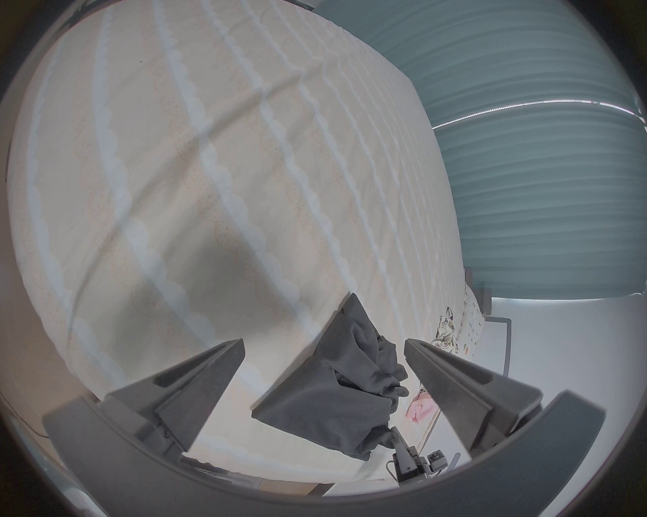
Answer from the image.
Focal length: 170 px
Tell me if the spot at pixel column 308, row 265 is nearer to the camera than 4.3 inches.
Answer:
No
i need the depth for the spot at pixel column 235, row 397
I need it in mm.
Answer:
The spot at pixel column 235, row 397 sits about 117 millimeters away.
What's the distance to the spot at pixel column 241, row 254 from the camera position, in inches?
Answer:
That's 5.2 inches.
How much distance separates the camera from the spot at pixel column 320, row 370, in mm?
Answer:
About 156 millimeters from the camera.
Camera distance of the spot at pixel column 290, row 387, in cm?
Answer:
Maybe 14.3 centimeters.
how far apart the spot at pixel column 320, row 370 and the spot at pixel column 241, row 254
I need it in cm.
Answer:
It comes to 13.3 centimeters.
